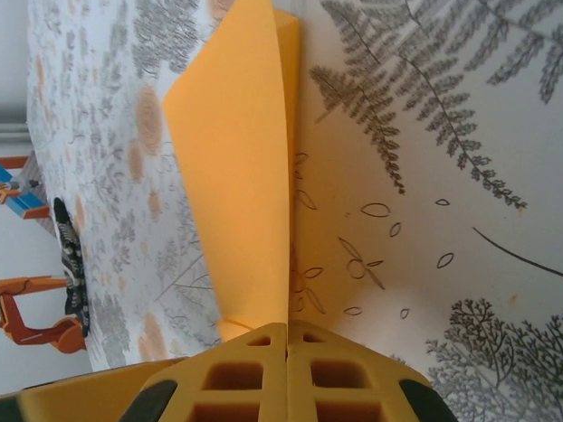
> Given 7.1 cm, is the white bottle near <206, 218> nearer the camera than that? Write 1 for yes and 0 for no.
There isn't a white bottle in this view.
> What distance is point <344, 50> from the camera at? I need it in cm.
10.3 cm
> I want to know how far the paper near <239, 158> is from the camera. I need it in cm.
14.2 cm
> Camera distance of point <430, 135>? I need it in cm.
8.7 cm
